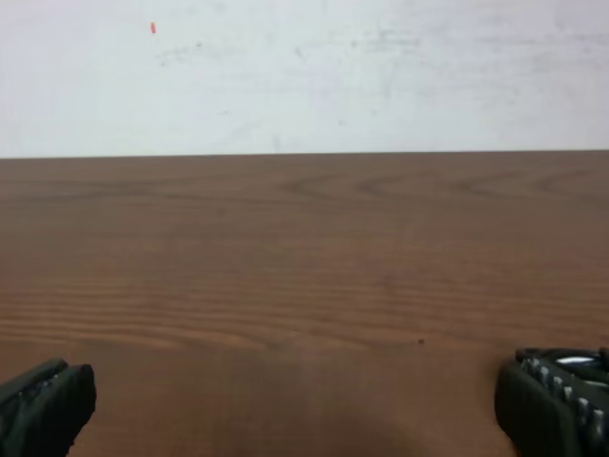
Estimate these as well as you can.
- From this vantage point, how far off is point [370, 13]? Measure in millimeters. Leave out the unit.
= 523
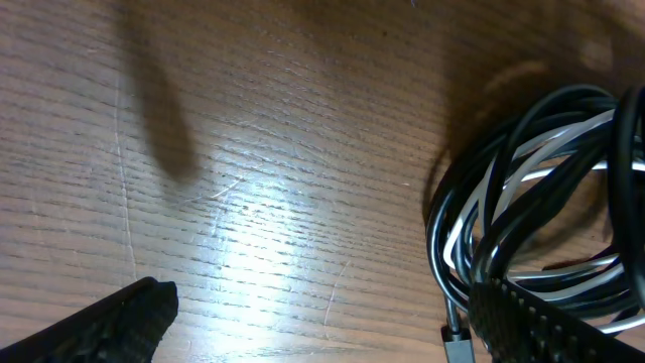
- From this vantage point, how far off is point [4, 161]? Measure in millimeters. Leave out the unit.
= 105
